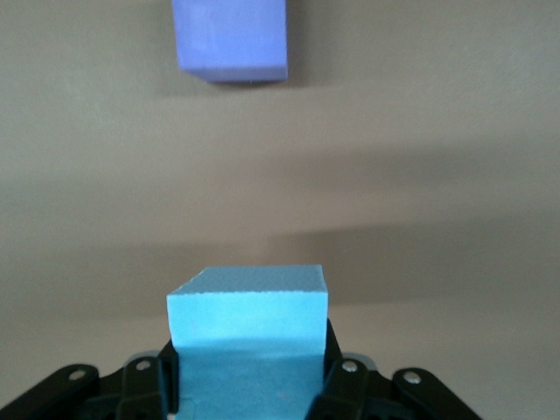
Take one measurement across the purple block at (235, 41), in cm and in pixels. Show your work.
True span ≈ 6.1 cm
Endpoints: (176, 41), (286, 41)
Span in the image = 286 - 176 = 110 px
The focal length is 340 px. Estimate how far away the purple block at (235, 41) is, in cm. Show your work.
Distance from the camera = focal length · true span / span in the image = 340 · 6.1 / 110 = 18.9 cm
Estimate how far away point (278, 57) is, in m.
0.19
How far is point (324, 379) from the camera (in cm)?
12.3
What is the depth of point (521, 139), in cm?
25.4
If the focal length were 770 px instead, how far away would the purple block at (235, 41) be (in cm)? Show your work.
Distance from the camera = focal length · true span / span in the image = 770 · 6.1 / 110 = 42.7 cm
